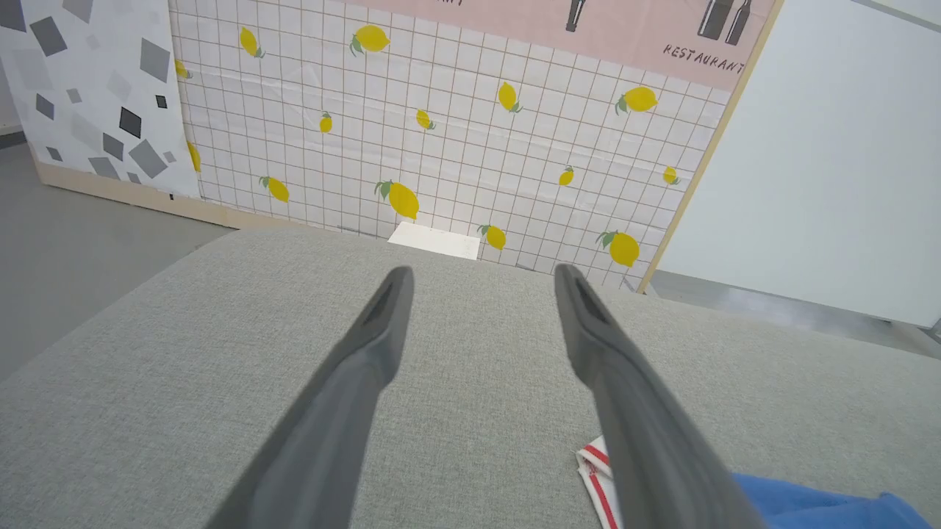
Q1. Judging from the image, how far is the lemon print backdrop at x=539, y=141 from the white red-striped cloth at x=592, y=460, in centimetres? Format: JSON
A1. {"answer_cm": 74.2}

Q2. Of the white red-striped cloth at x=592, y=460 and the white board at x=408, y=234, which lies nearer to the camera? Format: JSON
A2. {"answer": "white red-striped cloth"}

